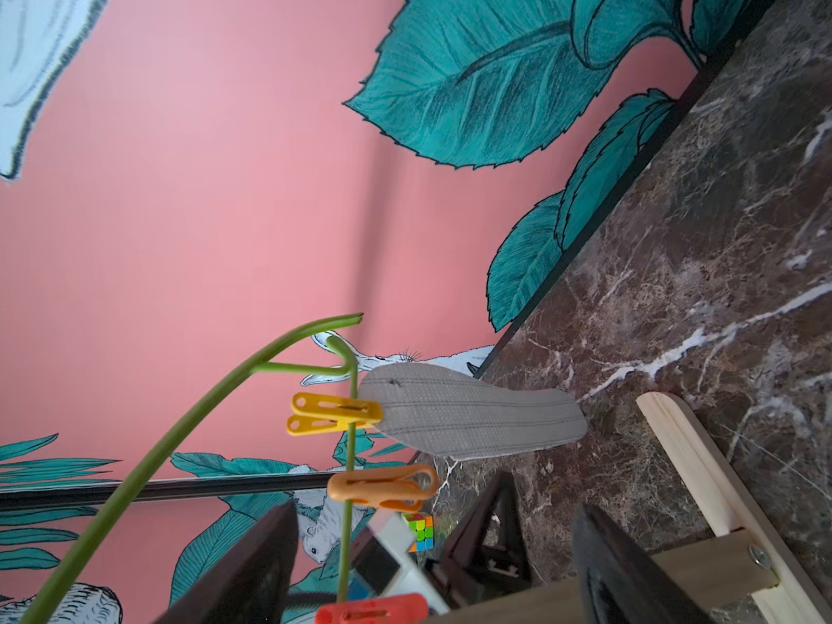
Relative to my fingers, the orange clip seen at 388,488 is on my left.
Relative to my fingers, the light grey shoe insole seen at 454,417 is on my right.
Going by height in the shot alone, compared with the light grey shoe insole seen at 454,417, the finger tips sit lower.
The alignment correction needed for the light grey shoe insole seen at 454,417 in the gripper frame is 1.6 cm to the right and 8.7 cm down.
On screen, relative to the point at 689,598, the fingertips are higher.
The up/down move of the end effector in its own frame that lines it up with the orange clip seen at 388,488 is 7.8 cm down.
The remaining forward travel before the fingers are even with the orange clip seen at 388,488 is 7.3 cm.
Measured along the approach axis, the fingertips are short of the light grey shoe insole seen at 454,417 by 13.9 cm.
